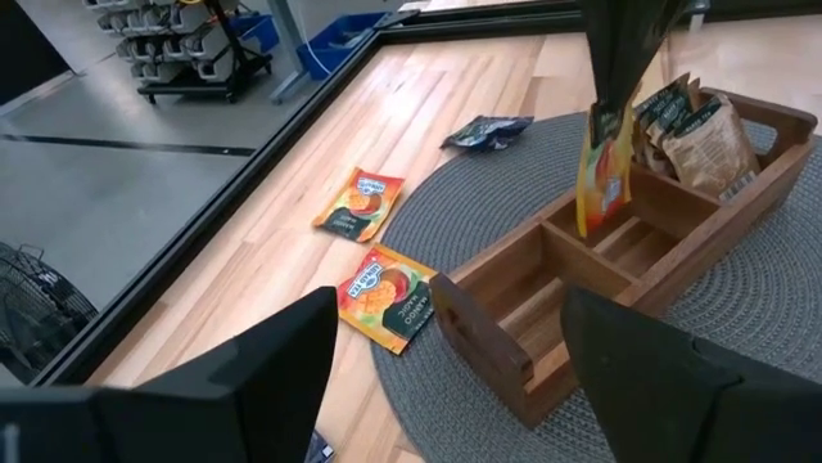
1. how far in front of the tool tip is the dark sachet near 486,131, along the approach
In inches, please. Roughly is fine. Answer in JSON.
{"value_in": 12}
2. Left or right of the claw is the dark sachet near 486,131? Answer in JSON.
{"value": "right"}
